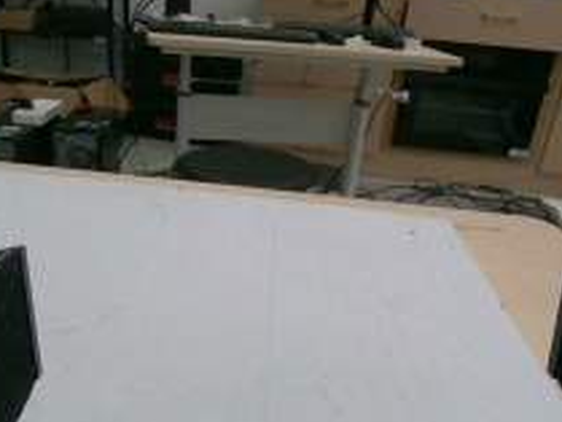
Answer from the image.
the surface at [181, 100] camera depth - 1.83 meters
far object the surface at [324, 41] vs the surface at [420, 251] - the surface at [324, 41]
estimated depth of the surface at [44, 288] - 0.28 meters
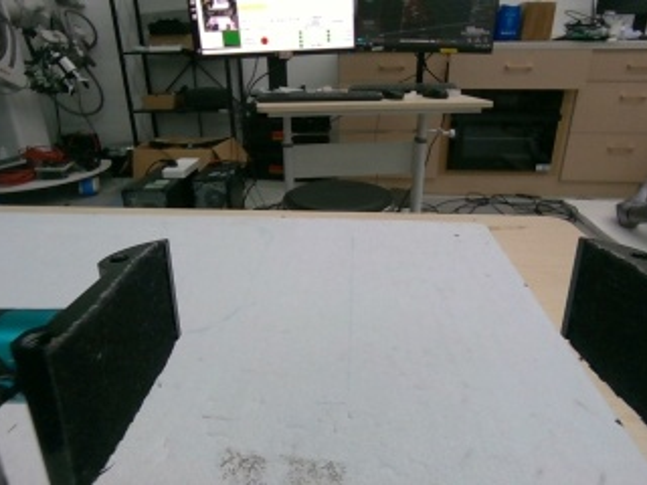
the surface at [282, 453] camera depth - 0.18 meters
far object the surface at [550, 457] vs the surface at [124, 130] - the surface at [124, 130]
estimated depth of the surface at [17, 83] - 2.37 meters
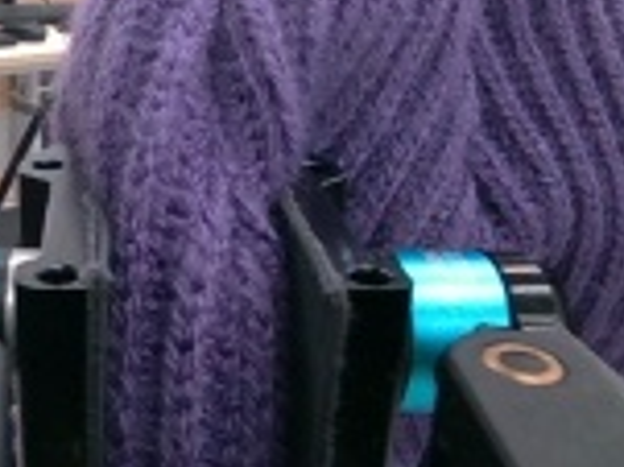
the surface at [225, 398] camera depth - 0.09 meters
far object the surface at [502, 154] vs the surface at [200, 84] - the surface at [502, 154]
estimated depth of the surface at [171, 287] - 0.09 meters
